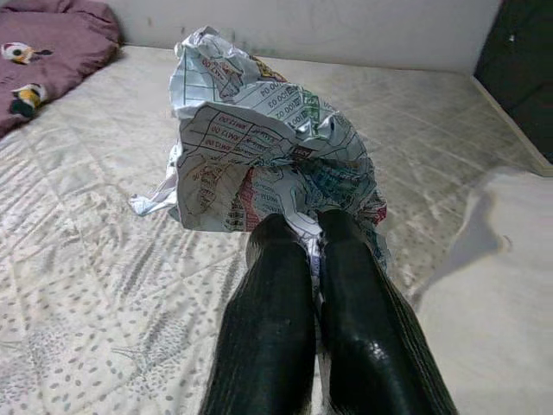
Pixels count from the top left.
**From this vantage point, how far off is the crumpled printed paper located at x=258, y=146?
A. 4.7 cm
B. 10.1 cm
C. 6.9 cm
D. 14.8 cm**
B

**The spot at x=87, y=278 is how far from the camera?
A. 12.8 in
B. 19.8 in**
B

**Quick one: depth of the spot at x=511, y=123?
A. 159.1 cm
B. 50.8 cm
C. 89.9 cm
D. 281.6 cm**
C

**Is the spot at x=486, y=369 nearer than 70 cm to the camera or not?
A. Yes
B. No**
A

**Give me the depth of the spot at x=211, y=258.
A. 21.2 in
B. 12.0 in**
A

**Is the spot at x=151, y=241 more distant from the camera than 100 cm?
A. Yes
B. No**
B

